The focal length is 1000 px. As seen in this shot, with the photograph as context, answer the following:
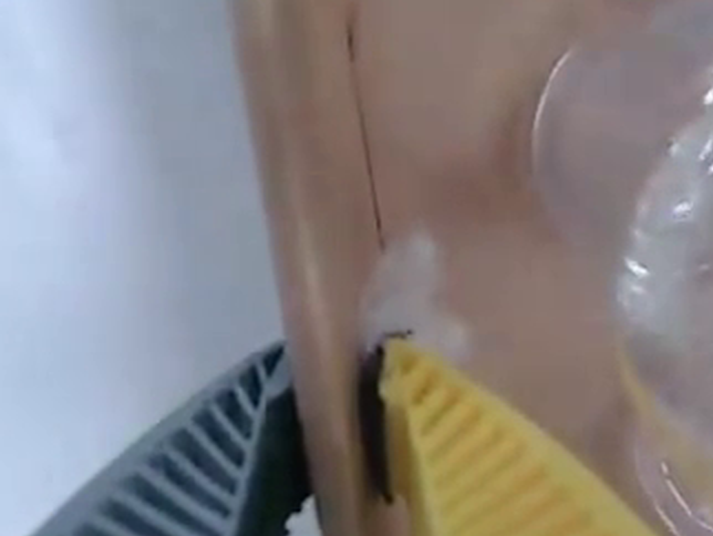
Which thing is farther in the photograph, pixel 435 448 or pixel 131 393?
pixel 131 393

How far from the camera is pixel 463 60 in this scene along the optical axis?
14.1 cm

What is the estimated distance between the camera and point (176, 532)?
0.100 meters

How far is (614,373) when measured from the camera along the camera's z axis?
151 mm

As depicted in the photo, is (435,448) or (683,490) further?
(683,490)

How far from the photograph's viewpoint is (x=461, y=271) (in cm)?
14.9

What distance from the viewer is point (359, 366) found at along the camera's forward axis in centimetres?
12.9

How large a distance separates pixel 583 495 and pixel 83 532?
5.0cm

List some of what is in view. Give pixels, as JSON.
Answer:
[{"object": "cardboard box", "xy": [280, 102]}]

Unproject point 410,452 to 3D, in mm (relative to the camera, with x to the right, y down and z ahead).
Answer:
(6, 21, 117)

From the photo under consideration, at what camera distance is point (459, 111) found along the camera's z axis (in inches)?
5.62

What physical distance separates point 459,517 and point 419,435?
1.4cm

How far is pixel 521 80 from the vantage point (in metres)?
0.141

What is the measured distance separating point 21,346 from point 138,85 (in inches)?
1.68

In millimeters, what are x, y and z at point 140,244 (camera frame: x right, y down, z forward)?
(-31, -3, 145)

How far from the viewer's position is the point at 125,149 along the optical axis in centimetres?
14.2

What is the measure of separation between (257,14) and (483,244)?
0.189 feet
